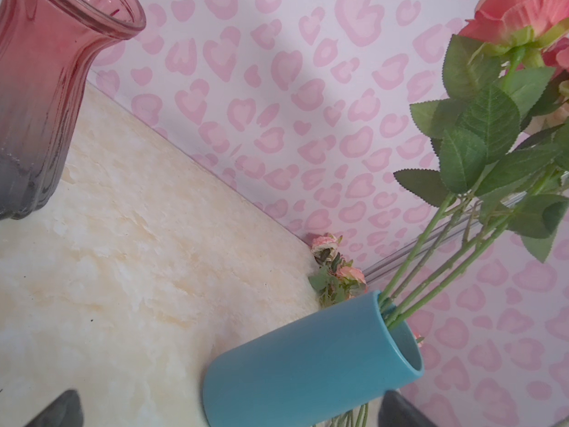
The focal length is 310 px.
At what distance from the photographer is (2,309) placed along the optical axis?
21.5 centimetres

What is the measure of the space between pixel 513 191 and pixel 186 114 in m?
0.51

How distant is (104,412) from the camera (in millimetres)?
238

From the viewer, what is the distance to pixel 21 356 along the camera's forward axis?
20.9 cm

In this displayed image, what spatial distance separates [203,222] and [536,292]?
75.2 cm

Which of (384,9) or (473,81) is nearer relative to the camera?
(473,81)

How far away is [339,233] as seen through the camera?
2.954 feet

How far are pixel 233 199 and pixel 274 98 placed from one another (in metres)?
0.20

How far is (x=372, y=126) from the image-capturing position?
0.71m

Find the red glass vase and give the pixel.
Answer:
(23, 91)

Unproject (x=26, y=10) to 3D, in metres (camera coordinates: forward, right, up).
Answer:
(0.169, -0.158, 0.117)

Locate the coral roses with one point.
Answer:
[532, 1]

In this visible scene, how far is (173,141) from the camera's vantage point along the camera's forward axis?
0.62 m

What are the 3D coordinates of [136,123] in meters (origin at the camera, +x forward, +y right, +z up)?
(0.525, -0.268, 0.152)

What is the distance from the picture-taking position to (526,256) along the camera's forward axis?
32.78 inches

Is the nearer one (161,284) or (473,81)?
(473,81)

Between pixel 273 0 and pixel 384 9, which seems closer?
pixel 273 0

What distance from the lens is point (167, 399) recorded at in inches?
11.50

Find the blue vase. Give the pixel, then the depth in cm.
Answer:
(298,376), 27.7 cm

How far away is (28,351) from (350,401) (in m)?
0.28
